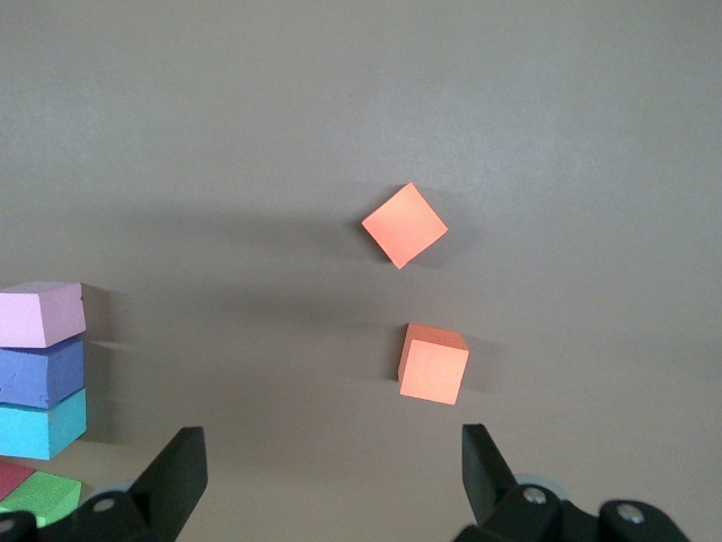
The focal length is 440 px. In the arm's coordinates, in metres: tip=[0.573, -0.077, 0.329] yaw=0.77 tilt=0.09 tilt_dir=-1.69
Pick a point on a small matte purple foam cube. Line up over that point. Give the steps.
Small matte purple foam cube: pixel (41, 313)
Going straight down, the gripper lands at: (371, 274)
Offset right in the picture ~ -0.343 m
Offset up in the picture ~ -0.029 m
Picture right, in the arm's axes = (cos(yaw), sin(yaw)) = (cos(0.77), sin(0.77)) = (0.718, 0.696)
Picture up, in the arm's axes = (-sin(yaw), cos(yaw)) = (-0.696, 0.718)
Move = offset right * picture right + offset up * picture up = -0.343 * (0.718, 0.696) + (-0.029) * (-0.696, 0.718) = (-0.226, -0.260) m
Target = tip + move = (0.573, -0.077) + (-0.226, -0.260) = (0.347, -0.337) m
Distance to move = sqrt((-0.226)**2 + (-0.260)**2) = 0.344 m
Lined up to begin with (within 0.02 m)? 0.344 >= 0.02, so no
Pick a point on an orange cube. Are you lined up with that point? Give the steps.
Orange cube: pixel (434, 356)
Going straight down, the gripper lands at: (371, 274)
Offset right in the picture ~ 0.066 m
Offset up in the picture ~ -0.075 m
Picture right, in the arm's axes = (cos(yaw), sin(yaw)) = (cos(0.77), sin(0.77)) = (0.718, 0.696)
Picture up, in the arm's axes = (-sin(yaw), cos(yaw)) = (-0.696, 0.718)
Move = offset right * picture right + offset up * picture up = 0.066 * (0.718, 0.696) + (-0.075) * (-0.696, 0.718) = (0.100, -0.008) m
Target = tip + move = (0.573, -0.077) + (0.100, -0.008) = (0.673, -0.085) m
Distance to move = sqrt(0.100**2 + (-0.008)**2) = 0.100 m
Lined up (within 0.02 m)? 0.100 >= 0.02, so no
